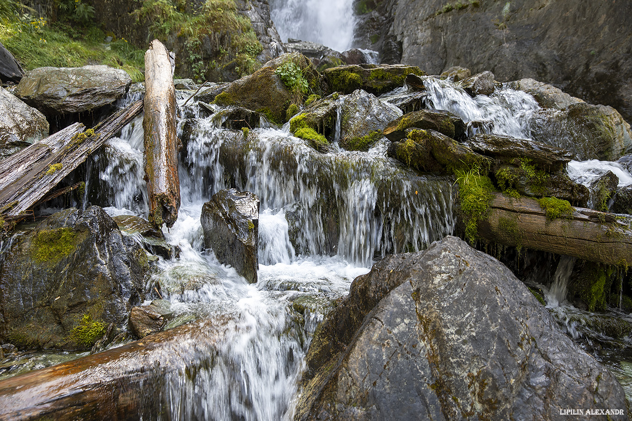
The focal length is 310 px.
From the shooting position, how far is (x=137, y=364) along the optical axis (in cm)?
236

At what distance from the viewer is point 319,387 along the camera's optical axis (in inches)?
87.8

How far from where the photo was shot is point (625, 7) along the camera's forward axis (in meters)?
8.28

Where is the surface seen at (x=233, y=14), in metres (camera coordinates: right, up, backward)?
(-3.51, 8.35, -13.24)

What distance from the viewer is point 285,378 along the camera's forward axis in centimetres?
275

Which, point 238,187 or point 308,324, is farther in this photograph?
point 238,187

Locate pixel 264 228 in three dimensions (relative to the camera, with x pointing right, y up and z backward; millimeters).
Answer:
(-851, -290, -5133)

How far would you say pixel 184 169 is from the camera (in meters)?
6.59

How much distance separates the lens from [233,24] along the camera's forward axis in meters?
13.0

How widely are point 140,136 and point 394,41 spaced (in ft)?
45.6

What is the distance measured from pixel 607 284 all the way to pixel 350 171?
3.90m

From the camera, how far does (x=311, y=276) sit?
4484mm

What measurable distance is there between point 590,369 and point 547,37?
12057 mm

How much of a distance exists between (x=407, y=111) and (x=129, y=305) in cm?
701

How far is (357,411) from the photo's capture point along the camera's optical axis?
186 centimetres

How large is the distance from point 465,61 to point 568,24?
3.54m

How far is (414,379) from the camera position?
75.6 inches

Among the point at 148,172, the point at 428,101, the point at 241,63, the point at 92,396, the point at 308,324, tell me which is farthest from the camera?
the point at 241,63

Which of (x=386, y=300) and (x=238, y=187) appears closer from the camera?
(x=386, y=300)

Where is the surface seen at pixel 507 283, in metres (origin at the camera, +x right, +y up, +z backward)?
(1.39, -0.54, -2.27)

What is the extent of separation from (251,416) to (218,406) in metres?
0.28

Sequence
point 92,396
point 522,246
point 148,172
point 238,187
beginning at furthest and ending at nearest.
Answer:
1. point 238,187
2. point 148,172
3. point 522,246
4. point 92,396

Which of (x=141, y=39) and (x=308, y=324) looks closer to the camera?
(x=308, y=324)
